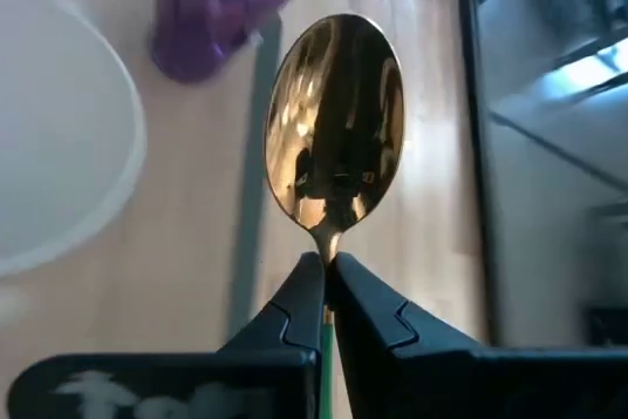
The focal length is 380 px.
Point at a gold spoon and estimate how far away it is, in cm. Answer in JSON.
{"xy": [335, 119], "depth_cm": 10.1}
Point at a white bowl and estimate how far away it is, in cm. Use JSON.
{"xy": [35, 133], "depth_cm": 24.1}
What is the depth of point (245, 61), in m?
0.341
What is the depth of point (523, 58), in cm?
253.3
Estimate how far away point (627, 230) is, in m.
2.832
